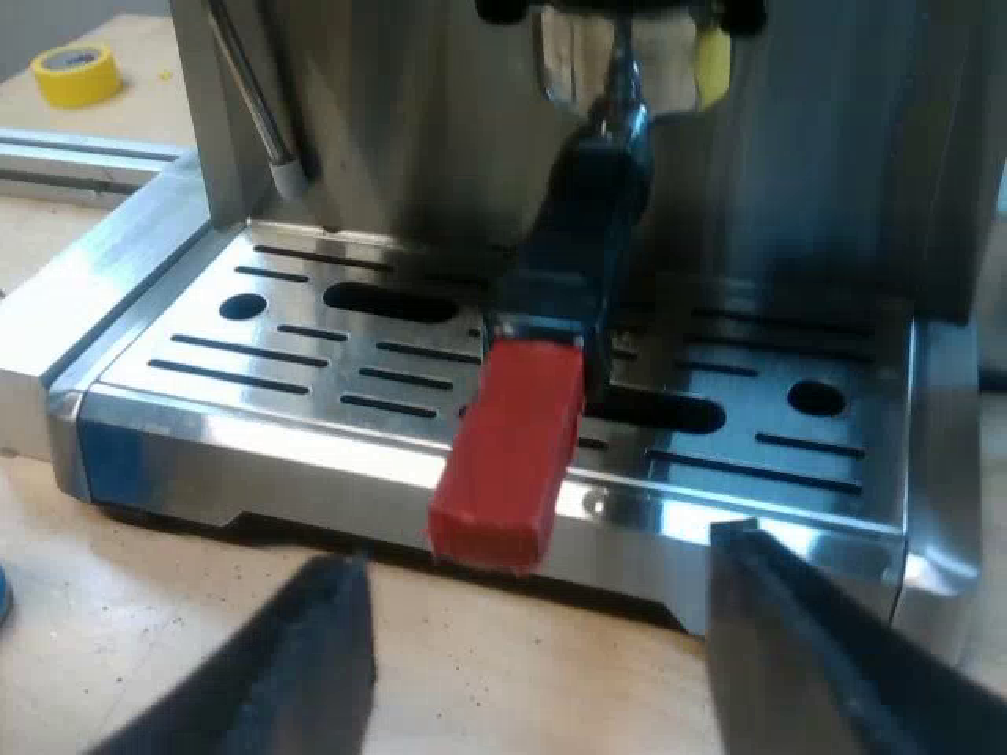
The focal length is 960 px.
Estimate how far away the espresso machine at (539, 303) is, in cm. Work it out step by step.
Actual size ≈ 37.8 cm
Edge pixels: (43, 273), (973, 330)
Size in the image = √((973 − 43)² + (330 − 273)²) = 932 px
Distance = focal length × actual size ÷ size in the image = 960 × 37.8 ÷ 932 = 38.9 cm
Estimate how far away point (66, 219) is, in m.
0.554
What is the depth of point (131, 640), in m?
0.339
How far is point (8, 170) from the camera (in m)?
0.571
